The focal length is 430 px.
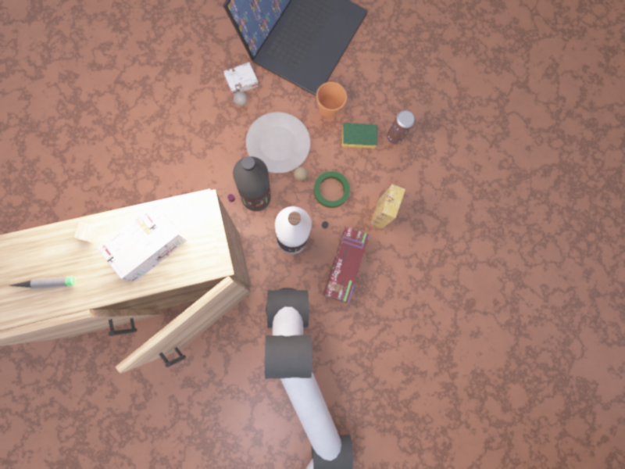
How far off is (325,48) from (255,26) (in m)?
0.229

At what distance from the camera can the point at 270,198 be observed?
129.5 centimetres

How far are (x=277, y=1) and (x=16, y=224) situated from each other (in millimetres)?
1021

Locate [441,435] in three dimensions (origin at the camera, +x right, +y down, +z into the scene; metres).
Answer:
(0.361, 0.565, 1.216)

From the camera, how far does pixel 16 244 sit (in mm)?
777

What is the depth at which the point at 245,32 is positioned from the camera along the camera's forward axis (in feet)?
4.187

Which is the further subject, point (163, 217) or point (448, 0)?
point (448, 0)

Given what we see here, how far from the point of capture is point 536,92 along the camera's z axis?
1.422 meters

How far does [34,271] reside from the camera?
2.529 ft

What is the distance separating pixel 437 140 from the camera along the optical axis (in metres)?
1.369

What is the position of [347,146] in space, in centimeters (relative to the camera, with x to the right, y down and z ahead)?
(10.8, -27.3, 134.1)

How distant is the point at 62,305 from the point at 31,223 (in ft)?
2.032

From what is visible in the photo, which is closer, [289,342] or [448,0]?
[289,342]

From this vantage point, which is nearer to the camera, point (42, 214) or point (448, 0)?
point (42, 214)

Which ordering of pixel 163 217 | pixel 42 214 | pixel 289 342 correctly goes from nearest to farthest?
pixel 163 217
pixel 289 342
pixel 42 214

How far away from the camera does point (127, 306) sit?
98.6 centimetres

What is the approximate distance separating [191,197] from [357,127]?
26.92 inches

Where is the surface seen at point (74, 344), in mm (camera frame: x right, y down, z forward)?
(-655, 302, 1192)

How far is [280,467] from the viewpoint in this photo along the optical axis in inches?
46.21

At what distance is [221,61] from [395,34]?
575 millimetres

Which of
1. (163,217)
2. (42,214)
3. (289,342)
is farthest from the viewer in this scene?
(42,214)

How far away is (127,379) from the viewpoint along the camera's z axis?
1186mm

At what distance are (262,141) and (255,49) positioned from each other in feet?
0.964
